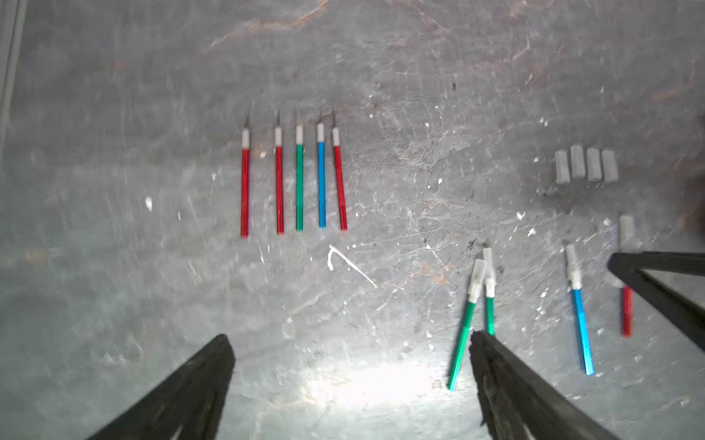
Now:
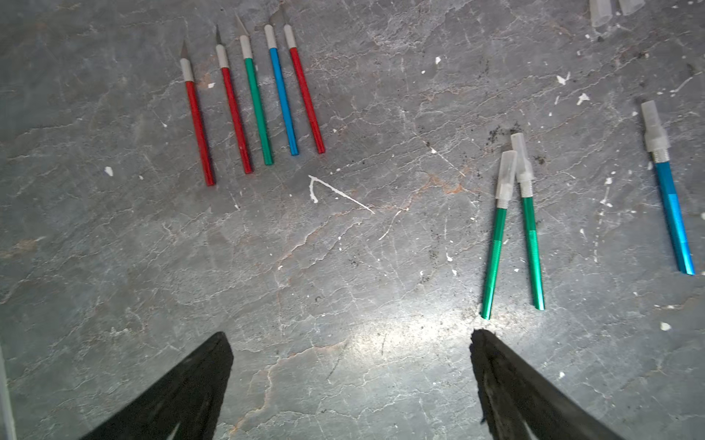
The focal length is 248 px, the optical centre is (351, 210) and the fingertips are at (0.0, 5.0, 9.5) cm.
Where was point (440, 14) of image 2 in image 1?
[446, 150]
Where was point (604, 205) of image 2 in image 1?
[539, 312]
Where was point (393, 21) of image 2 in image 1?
[413, 145]
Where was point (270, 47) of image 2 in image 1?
[319, 140]
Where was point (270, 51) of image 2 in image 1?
[318, 143]
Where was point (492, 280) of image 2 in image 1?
[459, 358]
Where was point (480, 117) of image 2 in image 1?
[463, 229]
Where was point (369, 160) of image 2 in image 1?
[380, 243]
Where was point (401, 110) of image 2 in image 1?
[409, 211]
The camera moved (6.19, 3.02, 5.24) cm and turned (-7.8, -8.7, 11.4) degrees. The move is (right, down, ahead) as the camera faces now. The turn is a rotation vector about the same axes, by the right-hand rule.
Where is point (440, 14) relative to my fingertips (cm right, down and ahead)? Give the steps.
In image 1: (446, 150)
Lens distortion: small, but non-square pixels can throw off triangulation
Depth ≈ 22.6 cm
Right of the camera ≈ 8.1 cm
Down from the camera ≈ -16.8 cm
Offset = (right, down, depth) − fingertips = (8.1, -16.8, 22.6) − (0.0, 5.0, 9.5) = (8.1, -21.8, 13.1) cm
Between the fingers? no
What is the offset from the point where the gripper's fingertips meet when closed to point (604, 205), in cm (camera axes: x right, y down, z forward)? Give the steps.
In image 1: (539, 312)
Lens distortion: small, but non-square pixels can throw off triangulation
Depth ≈ 22.1 cm
Right of the camera = (x − centre x) × depth / focal length = (604 − 351) × 22.1 / 248 = 22.5 cm
Down from the camera = (y − centre y) × depth / focal length = (205 − 210) × 22.1 / 248 = -0.4 cm
Offset = (right, down, depth) − fingertips = (22.5, -0.4, 22.1) − (0.0, 5.0, 9.5) = (22.5, -5.4, 12.6) cm
Between the fingers? no
